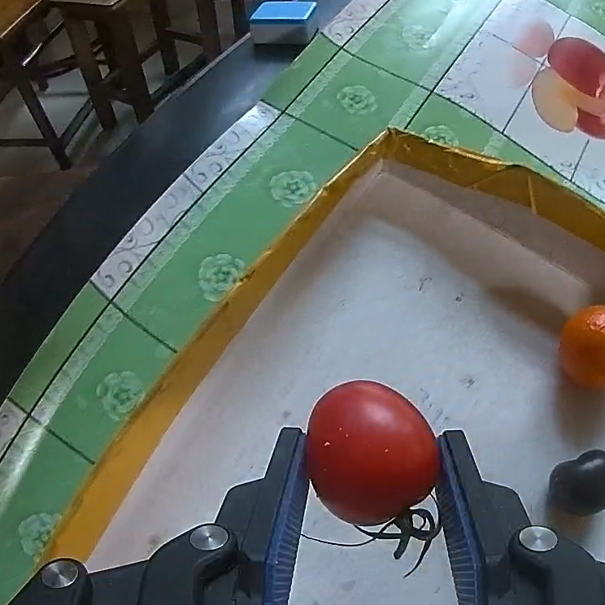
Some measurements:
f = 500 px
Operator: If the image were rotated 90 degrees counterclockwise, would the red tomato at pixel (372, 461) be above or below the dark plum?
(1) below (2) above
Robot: 1
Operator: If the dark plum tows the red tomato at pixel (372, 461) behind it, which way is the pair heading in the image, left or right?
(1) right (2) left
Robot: 1
